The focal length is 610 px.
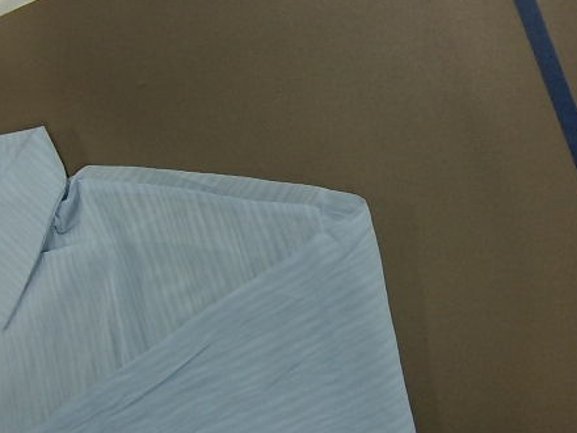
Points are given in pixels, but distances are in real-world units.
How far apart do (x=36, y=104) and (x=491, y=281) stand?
0.287m

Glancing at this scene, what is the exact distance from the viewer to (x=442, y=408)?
0.314 metres

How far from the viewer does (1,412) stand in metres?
0.362

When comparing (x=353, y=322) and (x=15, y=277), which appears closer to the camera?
(x=353, y=322)

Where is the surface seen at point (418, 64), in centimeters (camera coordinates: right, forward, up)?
(7.0, 32.9, 8.2)

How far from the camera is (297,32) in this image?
0.344 metres

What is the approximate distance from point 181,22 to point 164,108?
5.2cm

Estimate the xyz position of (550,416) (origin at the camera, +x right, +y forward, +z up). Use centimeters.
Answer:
(12.8, 30.4, -9.8)

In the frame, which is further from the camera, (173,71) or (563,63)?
(173,71)

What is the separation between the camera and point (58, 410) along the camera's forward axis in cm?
35.4

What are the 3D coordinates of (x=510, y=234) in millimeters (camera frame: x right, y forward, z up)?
(113, 314, -9)

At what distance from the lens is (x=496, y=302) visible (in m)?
0.313

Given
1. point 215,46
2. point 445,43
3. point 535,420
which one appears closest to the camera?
point 535,420

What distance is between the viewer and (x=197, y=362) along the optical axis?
0.340 meters

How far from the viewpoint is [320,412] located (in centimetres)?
32.3

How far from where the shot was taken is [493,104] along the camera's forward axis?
1.050 ft

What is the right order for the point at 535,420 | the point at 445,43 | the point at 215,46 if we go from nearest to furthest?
the point at 535,420 < the point at 445,43 < the point at 215,46

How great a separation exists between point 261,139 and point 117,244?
0.105 meters

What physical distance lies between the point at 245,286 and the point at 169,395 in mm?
75

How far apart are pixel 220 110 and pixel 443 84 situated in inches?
4.90

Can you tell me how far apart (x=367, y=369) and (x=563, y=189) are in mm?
134

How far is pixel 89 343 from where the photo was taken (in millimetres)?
354

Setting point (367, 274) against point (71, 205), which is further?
point (71, 205)
